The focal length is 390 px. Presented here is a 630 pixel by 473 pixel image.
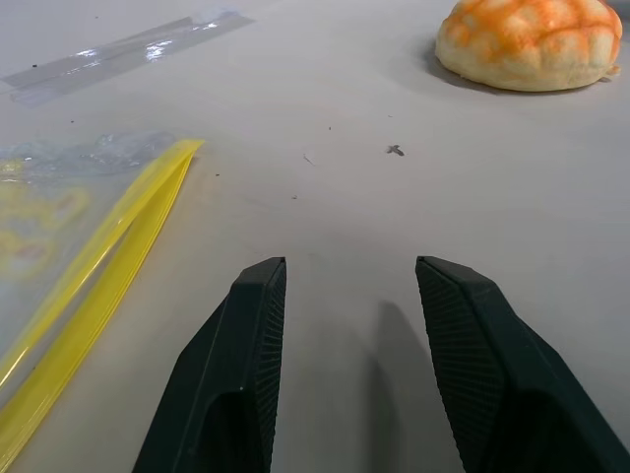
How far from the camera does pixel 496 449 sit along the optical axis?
2.50 inches

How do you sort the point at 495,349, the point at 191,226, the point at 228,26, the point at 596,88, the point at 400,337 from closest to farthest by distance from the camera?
the point at 495,349
the point at 400,337
the point at 191,226
the point at 596,88
the point at 228,26

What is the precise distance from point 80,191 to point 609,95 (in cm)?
25.3

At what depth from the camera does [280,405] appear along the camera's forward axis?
0.298 feet

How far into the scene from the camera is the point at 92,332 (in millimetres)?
110

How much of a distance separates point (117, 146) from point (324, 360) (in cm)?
13.8

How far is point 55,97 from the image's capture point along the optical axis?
219 mm

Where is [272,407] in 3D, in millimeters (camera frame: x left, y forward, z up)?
(8, 78, -34)

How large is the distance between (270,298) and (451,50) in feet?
0.62

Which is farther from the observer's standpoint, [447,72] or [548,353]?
[447,72]

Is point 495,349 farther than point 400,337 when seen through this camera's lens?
No

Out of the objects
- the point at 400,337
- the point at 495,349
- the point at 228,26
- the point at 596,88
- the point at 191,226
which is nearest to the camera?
the point at 495,349

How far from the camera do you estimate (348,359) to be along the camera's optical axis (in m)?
0.10

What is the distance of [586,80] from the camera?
0.641 feet

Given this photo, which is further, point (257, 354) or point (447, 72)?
point (447, 72)

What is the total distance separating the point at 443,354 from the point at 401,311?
0.02 metres

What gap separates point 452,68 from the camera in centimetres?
21.3

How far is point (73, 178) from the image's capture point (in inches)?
6.24

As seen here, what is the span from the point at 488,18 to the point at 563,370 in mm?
199

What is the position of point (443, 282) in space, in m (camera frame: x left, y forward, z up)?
(-0.029, 0.086, -0.010)

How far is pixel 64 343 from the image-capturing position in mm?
107

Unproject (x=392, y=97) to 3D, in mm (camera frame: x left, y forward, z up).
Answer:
(-41, 204, 75)

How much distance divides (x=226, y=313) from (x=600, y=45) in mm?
222
